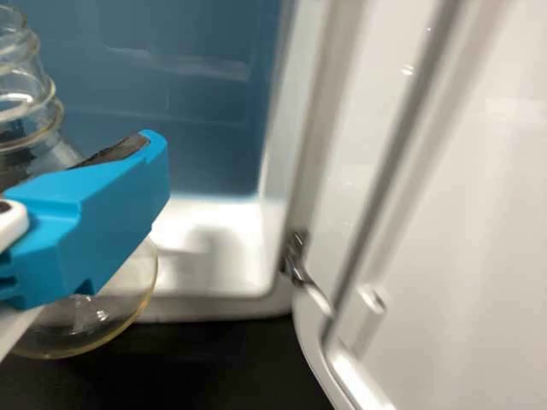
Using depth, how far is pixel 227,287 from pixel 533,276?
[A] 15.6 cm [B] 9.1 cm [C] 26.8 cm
A
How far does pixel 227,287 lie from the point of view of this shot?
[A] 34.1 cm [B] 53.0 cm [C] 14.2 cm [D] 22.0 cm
D
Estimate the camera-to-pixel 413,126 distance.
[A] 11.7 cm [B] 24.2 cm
A
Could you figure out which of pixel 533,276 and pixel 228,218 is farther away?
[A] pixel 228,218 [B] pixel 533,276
A
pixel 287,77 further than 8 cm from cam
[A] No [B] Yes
B
